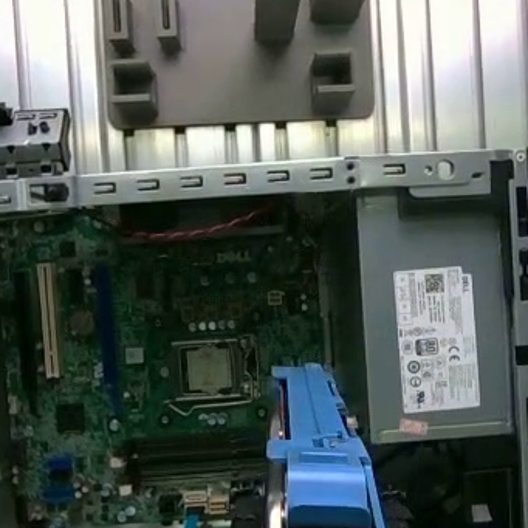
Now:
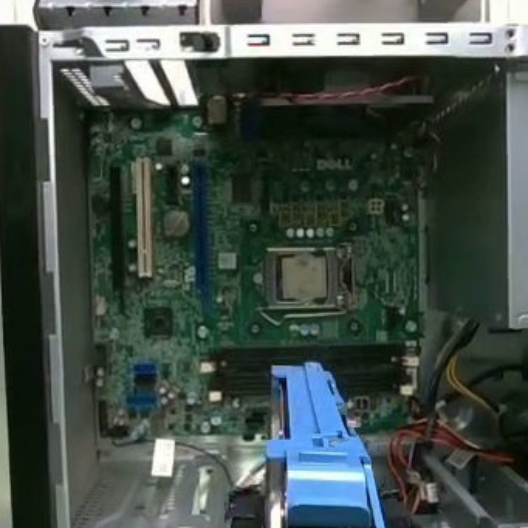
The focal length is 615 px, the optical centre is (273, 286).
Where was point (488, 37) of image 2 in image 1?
[328, 172]
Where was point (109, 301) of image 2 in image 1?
[21, 400]
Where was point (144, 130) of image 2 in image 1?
[47, 233]
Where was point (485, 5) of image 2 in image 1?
[380, 91]
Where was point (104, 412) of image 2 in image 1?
[23, 507]
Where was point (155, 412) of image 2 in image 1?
[72, 505]
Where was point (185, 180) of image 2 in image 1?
[87, 281]
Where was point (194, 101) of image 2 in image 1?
hidden
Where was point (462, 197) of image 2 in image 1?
[344, 298]
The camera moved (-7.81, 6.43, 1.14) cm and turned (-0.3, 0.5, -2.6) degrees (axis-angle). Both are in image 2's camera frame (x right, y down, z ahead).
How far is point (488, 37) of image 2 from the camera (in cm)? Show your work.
Match in image 1: (328, 172)
Lens distortion: small
Corrected for the turn = (328, 172) rotated by (0.3, -0.5, 2.6) degrees = (328, 171)
Disparity in x = 328 − 488 = -160 px
Pixels from centre = 328 − 273 = 55 px
Depth = (focal length × move right − pixels from centre × move ahead) / disparity = (615 × (-7.81) − 55 × 1.14) / (-160) = (-4803.15 − 62.7) / (-160) = -4865.85 / (-160) = 30.4 cm
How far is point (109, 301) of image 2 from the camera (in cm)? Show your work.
Match in image 1: (21, 400)
Lens distortion: small
Corrected for the turn = (21, 400) rotated by (0.3, -0.5, 2.6) degrees = (10, 385)
Disparity in x = 10 − 109 = -99 px
Pixels from centre = 10 − 273 = -263 px
Depth = (focal length × move right − pixels from centre × move ahead) / disparity = (615 × (-7.81) − (-263) × 1.14) / (-99) = (-4803.15 − (-299.82)) / (-99) = -4503.33 / (-99) = 45.5 cm
